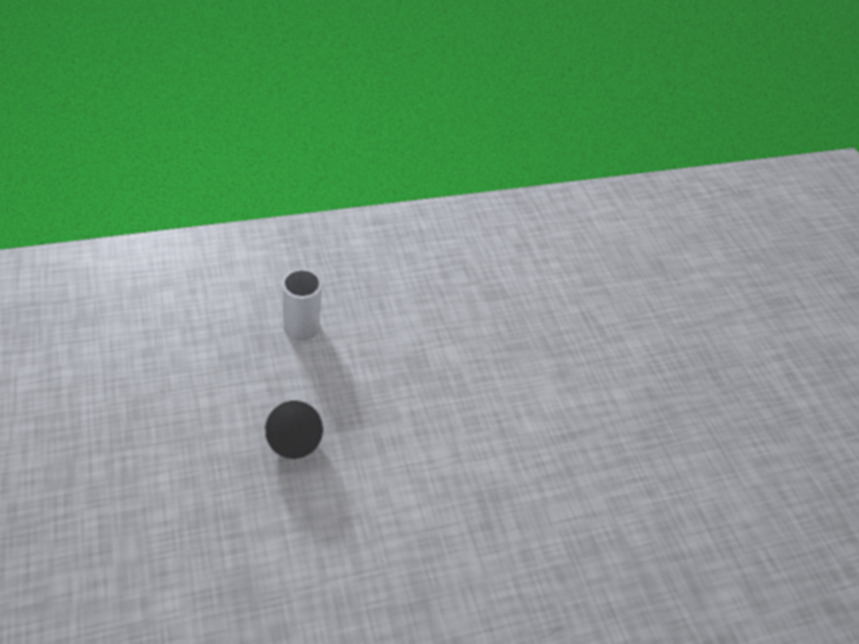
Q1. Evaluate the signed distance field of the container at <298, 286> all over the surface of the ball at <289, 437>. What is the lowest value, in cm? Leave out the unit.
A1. 8

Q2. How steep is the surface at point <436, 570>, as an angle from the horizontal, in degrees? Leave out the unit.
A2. 0

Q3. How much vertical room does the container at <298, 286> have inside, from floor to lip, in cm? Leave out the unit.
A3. 5

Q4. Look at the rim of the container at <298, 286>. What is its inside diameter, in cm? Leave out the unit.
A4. 3

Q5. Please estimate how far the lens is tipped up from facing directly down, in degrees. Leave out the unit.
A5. 40

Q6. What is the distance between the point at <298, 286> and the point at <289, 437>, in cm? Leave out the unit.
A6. 14

